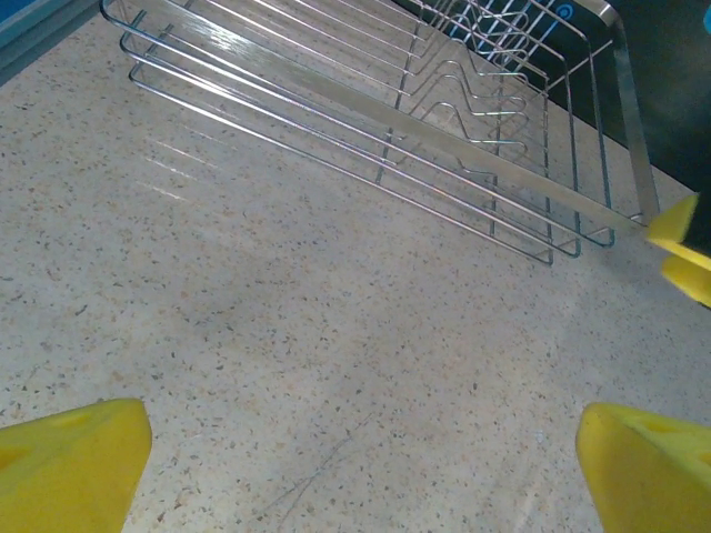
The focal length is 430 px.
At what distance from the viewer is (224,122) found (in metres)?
0.346

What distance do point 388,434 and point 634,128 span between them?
321 mm

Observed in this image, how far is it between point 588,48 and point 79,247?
54.4 cm

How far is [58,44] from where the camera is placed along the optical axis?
32.0cm

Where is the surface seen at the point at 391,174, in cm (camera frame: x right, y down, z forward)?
(3.2, -8.2, 38.9)

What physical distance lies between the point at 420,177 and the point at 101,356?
291 millimetres

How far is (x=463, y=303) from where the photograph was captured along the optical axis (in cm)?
35.6

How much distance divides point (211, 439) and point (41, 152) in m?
0.217

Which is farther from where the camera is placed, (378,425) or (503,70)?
(503,70)

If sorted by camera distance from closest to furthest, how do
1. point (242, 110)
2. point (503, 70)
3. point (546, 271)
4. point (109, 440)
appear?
1. point (109, 440)
2. point (242, 110)
3. point (546, 271)
4. point (503, 70)

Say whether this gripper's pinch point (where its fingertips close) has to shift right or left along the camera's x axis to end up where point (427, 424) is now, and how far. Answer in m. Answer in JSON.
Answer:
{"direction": "right", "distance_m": 0.048}

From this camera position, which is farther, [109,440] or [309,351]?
[309,351]

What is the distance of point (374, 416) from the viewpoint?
0.288 metres

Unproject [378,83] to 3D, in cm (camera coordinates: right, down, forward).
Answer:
(2.3, -18.4, 43.6)

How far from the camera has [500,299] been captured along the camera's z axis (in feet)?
1.223

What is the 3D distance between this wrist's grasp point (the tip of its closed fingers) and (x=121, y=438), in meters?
0.048

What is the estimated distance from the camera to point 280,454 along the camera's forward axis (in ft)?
0.844

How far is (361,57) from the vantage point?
44.4cm

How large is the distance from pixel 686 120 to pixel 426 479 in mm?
529

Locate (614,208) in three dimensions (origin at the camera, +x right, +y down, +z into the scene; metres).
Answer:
(0.300, -0.067, 0.495)

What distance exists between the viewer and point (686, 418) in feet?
1.290

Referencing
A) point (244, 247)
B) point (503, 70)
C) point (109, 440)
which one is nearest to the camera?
point (109, 440)

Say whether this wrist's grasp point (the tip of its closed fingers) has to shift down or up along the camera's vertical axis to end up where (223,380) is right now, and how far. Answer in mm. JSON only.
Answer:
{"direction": "down", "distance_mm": 36}

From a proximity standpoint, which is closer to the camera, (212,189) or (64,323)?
(64,323)

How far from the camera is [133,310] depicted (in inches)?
10.30

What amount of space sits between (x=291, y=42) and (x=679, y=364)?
1.616 feet

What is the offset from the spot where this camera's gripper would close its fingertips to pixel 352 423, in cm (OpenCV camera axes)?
(-0.3, 6.8, 18.8)
